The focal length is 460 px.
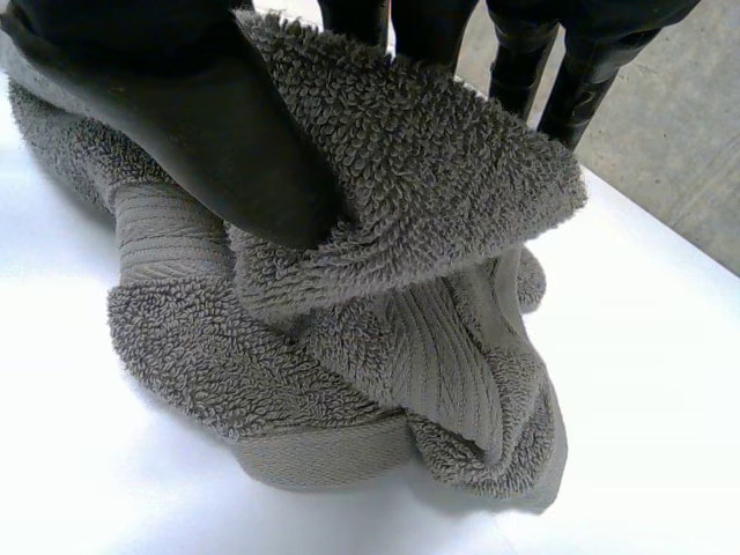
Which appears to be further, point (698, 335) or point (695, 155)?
point (695, 155)

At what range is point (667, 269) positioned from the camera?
482 mm

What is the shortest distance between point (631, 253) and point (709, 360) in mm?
144

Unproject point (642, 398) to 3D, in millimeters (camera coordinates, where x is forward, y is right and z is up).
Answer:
(314, 192, -87)

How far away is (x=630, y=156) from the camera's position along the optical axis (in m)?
0.627

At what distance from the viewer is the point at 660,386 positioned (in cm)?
32.9

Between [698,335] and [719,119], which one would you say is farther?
[719,119]

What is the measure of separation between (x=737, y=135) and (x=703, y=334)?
0.289 m

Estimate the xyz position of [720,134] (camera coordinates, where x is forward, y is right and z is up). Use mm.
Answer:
(545, 429, 168)

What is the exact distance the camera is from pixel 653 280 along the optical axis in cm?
45.4

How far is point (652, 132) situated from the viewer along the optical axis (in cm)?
60.4

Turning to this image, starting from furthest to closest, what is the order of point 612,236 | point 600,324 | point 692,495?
point 612,236 → point 600,324 → point 692,495

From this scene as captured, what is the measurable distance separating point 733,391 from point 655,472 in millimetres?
142

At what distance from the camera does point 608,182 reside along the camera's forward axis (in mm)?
652

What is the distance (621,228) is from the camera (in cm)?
53.0

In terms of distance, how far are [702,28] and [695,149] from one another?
145mm

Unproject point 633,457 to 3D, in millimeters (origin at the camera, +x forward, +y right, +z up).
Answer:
(274, 163, -112)

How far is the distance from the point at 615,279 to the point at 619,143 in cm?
30.8

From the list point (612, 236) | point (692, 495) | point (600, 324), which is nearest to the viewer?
point (692, 495)

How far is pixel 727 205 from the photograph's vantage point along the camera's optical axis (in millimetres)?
545

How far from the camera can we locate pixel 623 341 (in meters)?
0.357

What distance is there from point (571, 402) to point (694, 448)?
0.276 feet
